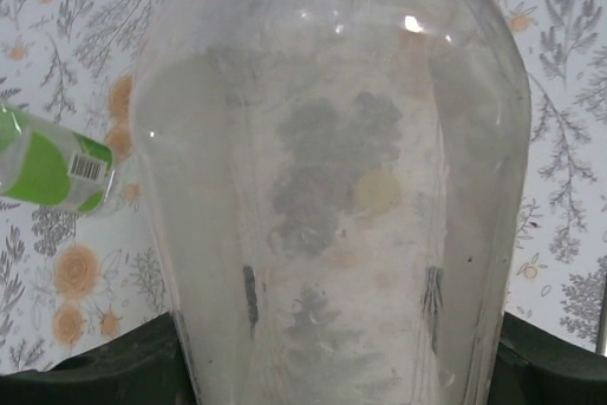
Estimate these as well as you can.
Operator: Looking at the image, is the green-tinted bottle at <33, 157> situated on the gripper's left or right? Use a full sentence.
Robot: Relative to the gripper, the green-tinted bottle at <33, 157> is on the left.
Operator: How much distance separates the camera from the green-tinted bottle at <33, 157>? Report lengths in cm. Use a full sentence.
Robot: Relative to the camera, the green-tinted bottle at <33, 157> sits at a depth of 27.9 cm.
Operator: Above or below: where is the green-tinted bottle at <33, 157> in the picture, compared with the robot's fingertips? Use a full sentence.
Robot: In the picture, the green-tinted bottle at <33, 157> is above the robot's fingertips.
